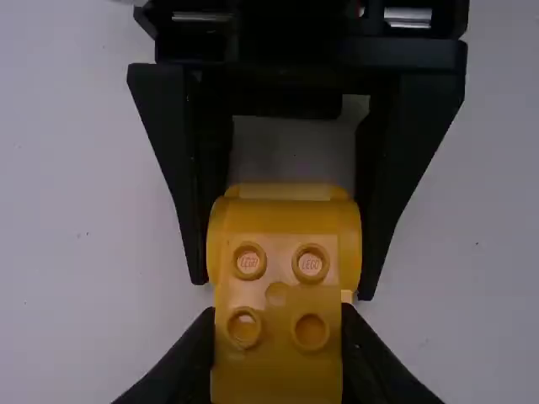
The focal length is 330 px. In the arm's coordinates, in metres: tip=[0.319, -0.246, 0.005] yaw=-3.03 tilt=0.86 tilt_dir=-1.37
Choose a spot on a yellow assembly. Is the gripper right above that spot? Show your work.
Yellow assembly: at (278, 290)
Going straight down, the gripper lands at: (278, 324)
Error right in the image ≈ 0.002 m
Error up in the image ≈ 0.008 m
Image right, in the arm's axes = (cos(yaw), sin(yaw)) = (cos(-3.03), sin(-3.03)) = (-0.994, -0.111)
Image up, in the arm's axes = (-sin(yaw), cos(yaw)) = (0.111, -0.994)
Move = error right × image right + error up × image up = 0.002 × (-0.994, -0.111) + 0.008 × (0.111, -0.994) = (-0.001, -0.008) m
New position = tip + move = (0.319, -0.246) + (-0.001, -0.008) = (0.318, -0.254) m
Length of the move = √((-0.001)² + (-0.008)²) = 0.008 m
Lined up (within 0.02 m)? 0.008 < 0.02, so yes
